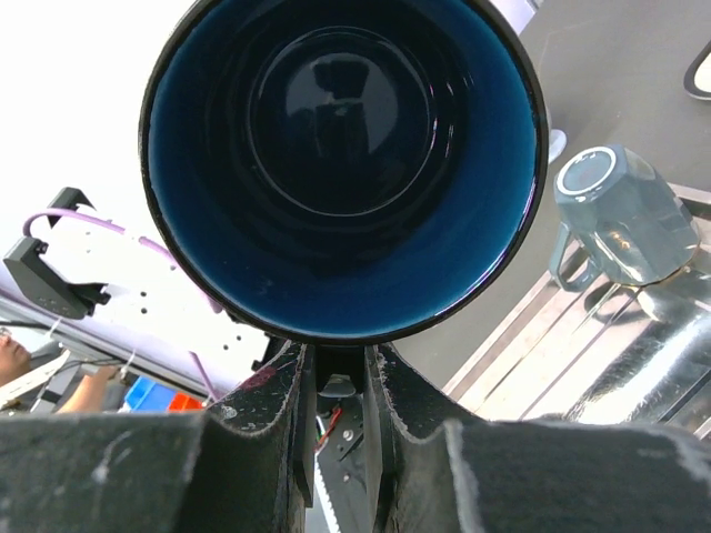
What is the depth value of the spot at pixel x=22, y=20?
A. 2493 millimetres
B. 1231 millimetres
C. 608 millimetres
C
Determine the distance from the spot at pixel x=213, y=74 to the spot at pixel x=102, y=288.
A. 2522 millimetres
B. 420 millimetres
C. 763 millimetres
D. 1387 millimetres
B
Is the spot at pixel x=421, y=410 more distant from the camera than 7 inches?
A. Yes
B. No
B
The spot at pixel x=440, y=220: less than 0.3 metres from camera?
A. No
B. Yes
B
